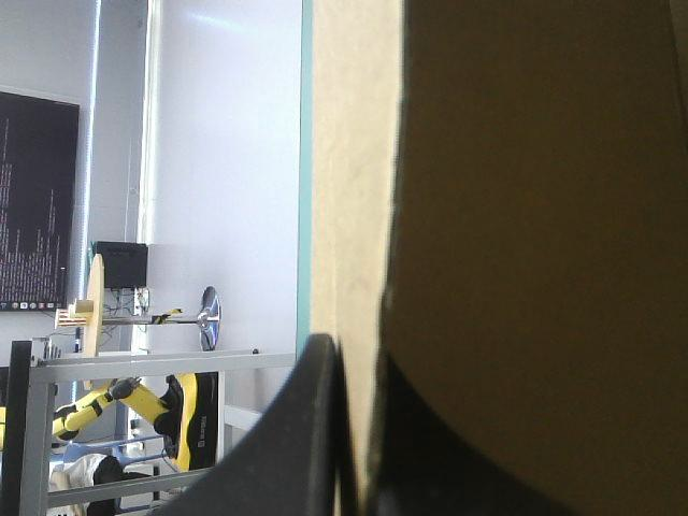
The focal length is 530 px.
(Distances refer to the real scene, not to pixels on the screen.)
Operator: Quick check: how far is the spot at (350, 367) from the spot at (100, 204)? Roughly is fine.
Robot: 389 cm
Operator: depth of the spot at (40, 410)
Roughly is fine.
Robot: I'd say 118 cm.
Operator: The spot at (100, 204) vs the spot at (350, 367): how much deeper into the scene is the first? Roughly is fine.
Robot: The gap is 353 cm.
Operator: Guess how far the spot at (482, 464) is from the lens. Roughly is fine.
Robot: Roughly 7 cm.
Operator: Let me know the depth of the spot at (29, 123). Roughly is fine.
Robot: Estimated at 348 cm.
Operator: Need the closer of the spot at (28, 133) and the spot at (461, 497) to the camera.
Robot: It looks like the spot at (461, 497) is nearer.
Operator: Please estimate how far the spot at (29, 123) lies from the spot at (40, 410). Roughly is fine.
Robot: I'd say 289 cm.
